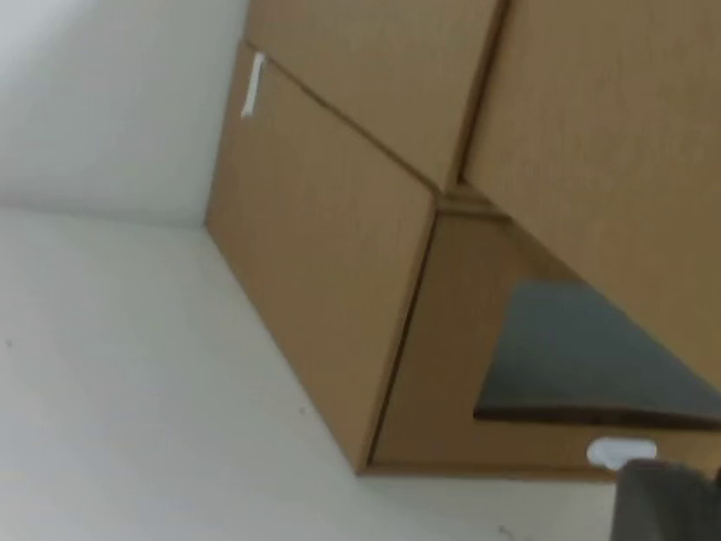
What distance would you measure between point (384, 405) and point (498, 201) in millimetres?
109

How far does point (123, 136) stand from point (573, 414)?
0.358 meters

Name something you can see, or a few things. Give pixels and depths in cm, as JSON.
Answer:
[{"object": "white wall", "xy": [9, 25], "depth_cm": 65.1}, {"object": "box", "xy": [341, 234], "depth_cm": 52.9}]

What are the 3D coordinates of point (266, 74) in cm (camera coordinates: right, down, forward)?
(-5.8, -12.1, 65.4)

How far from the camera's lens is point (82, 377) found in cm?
49.4

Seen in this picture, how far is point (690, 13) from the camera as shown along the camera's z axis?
341mm

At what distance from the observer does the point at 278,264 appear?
0.604 meters

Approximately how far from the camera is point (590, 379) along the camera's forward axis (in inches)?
20.43

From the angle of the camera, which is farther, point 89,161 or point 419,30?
point 89,161

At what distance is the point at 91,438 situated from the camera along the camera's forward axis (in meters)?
0.443

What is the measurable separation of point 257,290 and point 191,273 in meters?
0.053

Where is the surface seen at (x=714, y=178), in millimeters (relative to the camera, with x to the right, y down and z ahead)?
(105, -27, 325)

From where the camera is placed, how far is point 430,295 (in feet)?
1.523

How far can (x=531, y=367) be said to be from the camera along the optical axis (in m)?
0.507

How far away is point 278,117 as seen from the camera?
63.1cm

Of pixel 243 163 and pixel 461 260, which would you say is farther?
pixel 243 163

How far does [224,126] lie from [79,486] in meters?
0.360

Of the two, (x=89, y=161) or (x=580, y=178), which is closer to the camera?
(x=580, y=178)
